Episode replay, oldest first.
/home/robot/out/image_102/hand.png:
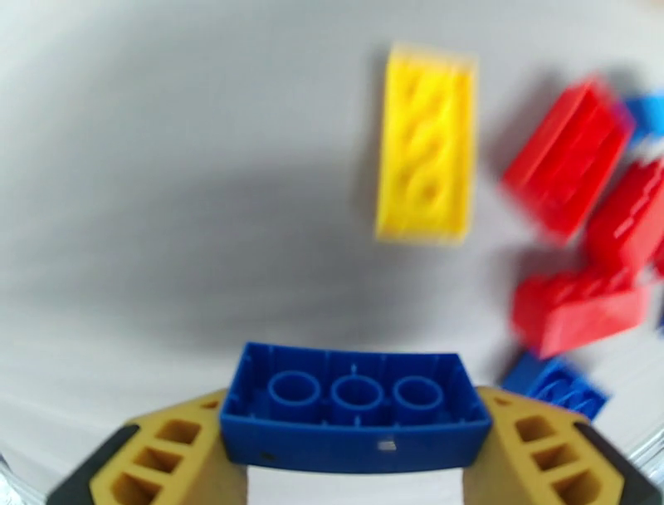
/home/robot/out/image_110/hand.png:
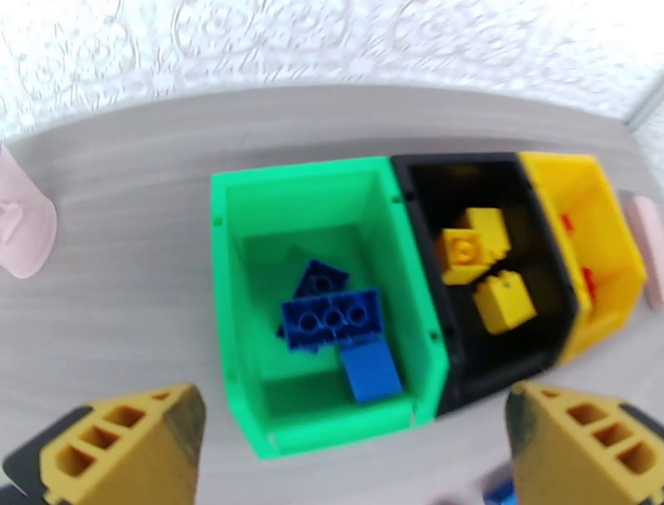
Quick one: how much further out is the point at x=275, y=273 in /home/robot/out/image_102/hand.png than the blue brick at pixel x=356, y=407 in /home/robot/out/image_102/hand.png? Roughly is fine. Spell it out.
fifty-five millimetres
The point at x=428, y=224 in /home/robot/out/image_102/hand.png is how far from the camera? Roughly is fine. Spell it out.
one hundred twenty millimetres
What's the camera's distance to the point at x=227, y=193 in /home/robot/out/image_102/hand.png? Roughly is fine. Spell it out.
one hundred twenty-three millimetres
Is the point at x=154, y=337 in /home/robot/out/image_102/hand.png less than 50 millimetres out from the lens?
nope
